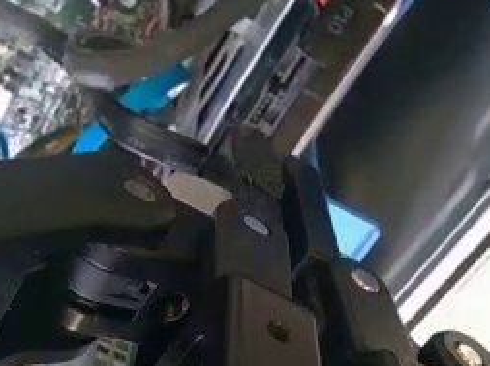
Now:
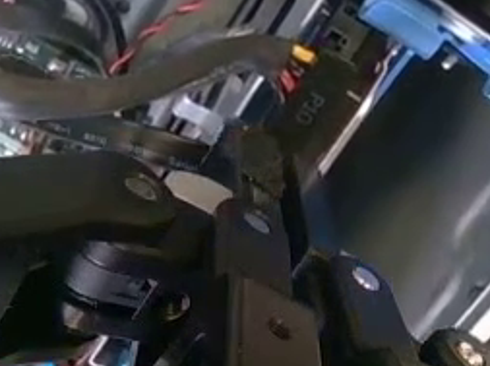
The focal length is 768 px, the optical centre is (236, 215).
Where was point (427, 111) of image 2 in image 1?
[456, 20]
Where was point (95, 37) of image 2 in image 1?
out of view
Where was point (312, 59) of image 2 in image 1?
out of view
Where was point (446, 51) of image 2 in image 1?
out of view
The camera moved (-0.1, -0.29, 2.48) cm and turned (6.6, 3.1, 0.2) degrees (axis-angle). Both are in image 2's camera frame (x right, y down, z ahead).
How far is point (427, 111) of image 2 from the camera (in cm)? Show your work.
Same point in image 1: (456, 20)
Lens distortion: small
With the camera's turn undone = (456, 20) rotated by (-6.6, -3.1, -0.2) degrees = (407, 113)
Parallax in x = 407 − 427 = -20 px
Pixels from centre = 407 − 236 = 171 px
Depth = (focal length × move right − pixels from centre × move ahead) / parallax = (768 × (-0.1) − 171 × 2.48) / (-20) = (-76.8 − 424.08) / (-20) = -500.88 / (-20) = 25.0 cm
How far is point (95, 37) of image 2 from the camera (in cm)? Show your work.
Same point in image 1: out of view, so can't triangulate
Estimated depth ≈ 28.3 cm
